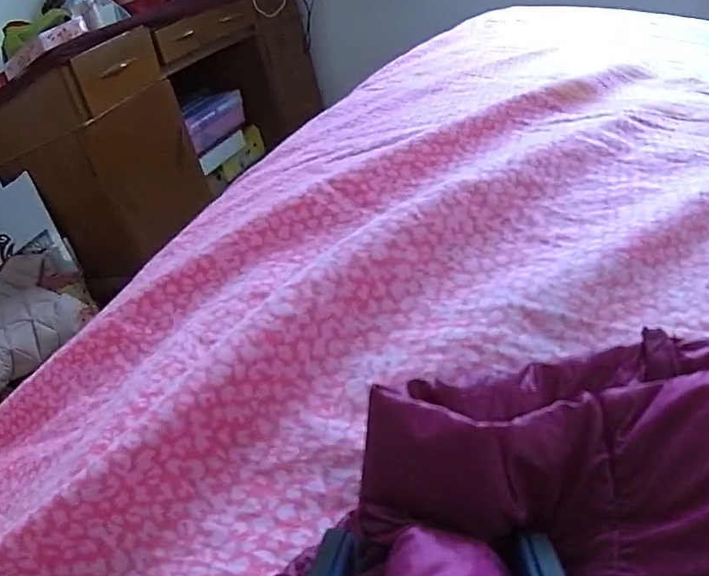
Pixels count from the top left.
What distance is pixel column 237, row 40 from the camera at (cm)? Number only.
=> 162.2
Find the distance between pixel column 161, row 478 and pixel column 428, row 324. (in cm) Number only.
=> 9.4
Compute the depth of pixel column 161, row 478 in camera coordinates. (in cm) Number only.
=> 13.7
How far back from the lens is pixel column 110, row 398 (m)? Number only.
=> 0.182
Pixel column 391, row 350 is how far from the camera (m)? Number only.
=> 0.160
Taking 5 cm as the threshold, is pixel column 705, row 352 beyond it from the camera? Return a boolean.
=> true
